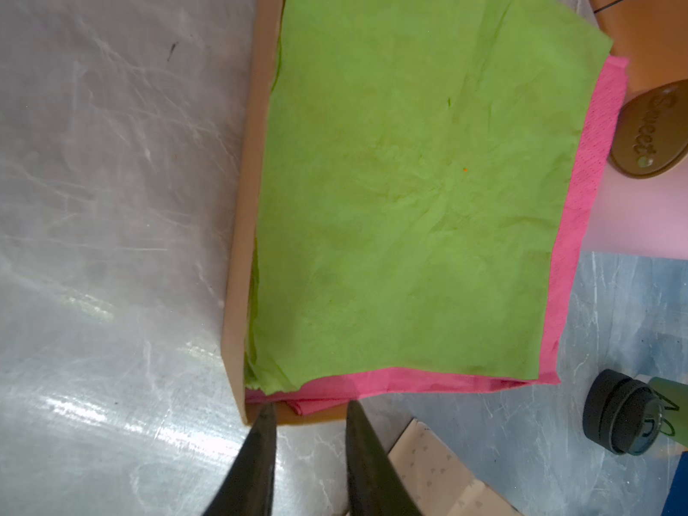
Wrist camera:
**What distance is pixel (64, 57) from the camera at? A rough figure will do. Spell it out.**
Four inches

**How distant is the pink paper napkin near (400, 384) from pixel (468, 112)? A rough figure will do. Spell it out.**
Six inches

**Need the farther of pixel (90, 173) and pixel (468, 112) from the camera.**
Pixel (468, 112)

